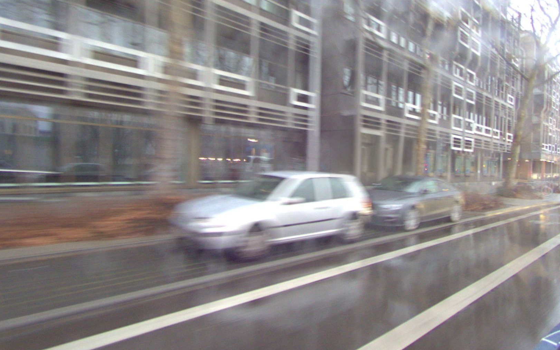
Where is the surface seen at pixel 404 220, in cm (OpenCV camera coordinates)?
(316, 111, 871)

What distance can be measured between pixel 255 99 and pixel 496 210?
11332 millimetres

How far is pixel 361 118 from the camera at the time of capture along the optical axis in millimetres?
17964

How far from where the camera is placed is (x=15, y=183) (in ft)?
37.4

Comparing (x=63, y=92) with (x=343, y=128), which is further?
(x=343, y=128)

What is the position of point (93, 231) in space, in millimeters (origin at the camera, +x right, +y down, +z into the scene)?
(-3504, 1028, 6436)

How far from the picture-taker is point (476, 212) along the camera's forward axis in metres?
12.8

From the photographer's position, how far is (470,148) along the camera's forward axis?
94.7ft

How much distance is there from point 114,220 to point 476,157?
3470 cm

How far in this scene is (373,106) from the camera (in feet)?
61.8

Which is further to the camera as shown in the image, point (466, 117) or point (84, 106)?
point (466, 117)

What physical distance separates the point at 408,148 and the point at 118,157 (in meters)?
21.1

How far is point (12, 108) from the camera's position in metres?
11.4

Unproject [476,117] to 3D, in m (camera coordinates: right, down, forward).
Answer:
(19.00, -5.35, 33.21)

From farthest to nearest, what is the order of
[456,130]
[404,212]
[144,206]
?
[456,130], [404,212], [144,206]

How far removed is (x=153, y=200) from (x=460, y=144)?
29.7 metres

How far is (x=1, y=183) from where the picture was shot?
1114 centimetres

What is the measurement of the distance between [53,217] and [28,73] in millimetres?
6166

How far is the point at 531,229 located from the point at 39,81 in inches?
615

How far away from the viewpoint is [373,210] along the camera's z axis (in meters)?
8.91

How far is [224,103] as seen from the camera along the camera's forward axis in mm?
15340

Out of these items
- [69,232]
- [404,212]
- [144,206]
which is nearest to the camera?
[69,232]

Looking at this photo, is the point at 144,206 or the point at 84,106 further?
the point at 84,106
